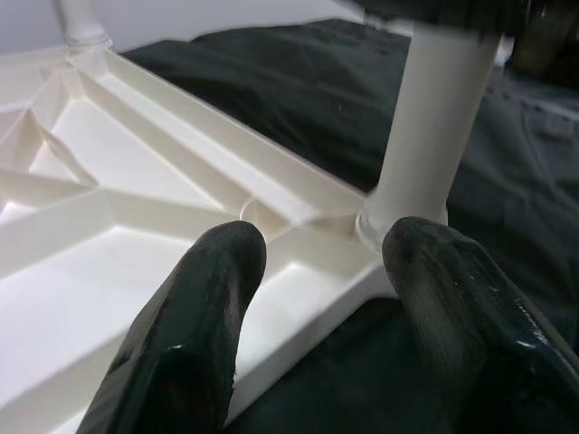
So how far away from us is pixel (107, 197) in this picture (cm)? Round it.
22cm
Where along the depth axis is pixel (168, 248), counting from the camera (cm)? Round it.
22cm
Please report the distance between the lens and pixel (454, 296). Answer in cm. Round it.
7cm
